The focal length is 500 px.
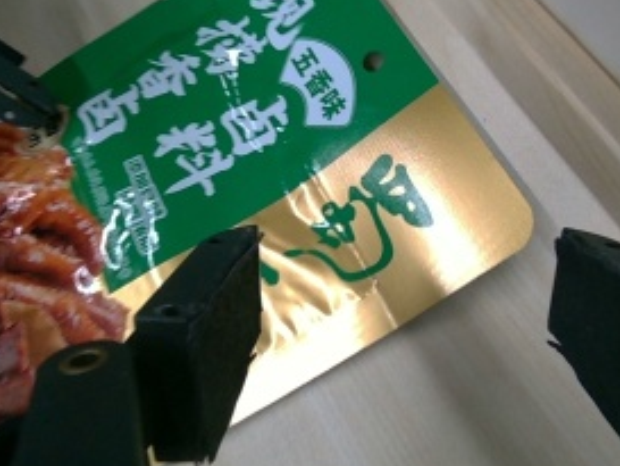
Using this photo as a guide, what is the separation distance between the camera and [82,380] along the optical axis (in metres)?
0.065

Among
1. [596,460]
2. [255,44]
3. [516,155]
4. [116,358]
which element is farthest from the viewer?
[255,44]

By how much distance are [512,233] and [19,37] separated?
0.767 feet

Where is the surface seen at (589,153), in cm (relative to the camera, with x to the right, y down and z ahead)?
(9.1, -2.6, 15.2)

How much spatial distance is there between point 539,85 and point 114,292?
0.532 feet

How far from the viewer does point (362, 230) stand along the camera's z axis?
0.520ft

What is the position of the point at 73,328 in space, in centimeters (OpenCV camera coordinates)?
(-8.0, 3.2, 17.7)

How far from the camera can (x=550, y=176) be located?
0.505 feet

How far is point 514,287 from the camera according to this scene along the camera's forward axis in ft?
0.493

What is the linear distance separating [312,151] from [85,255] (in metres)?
0.088

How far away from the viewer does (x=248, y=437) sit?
165 mm

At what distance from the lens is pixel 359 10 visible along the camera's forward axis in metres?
0.171

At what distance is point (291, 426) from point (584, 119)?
13.9 centimetres

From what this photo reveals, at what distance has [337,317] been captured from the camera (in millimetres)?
158

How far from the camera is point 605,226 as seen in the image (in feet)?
0.477

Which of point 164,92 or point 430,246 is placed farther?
point 164,92

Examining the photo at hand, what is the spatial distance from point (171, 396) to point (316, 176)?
4.19 inches

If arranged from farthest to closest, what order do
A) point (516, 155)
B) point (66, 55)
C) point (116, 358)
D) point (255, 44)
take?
point (66, 55)
point (255, 44)
point (516, 155)
point (116, 358)

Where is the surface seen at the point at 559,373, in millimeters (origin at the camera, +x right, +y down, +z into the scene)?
(74, 42, 141)

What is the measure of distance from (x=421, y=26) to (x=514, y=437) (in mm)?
145

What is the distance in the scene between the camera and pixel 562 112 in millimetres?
157

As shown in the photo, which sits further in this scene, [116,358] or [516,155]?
[516,155]

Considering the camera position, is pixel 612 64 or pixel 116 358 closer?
pixel 116 358
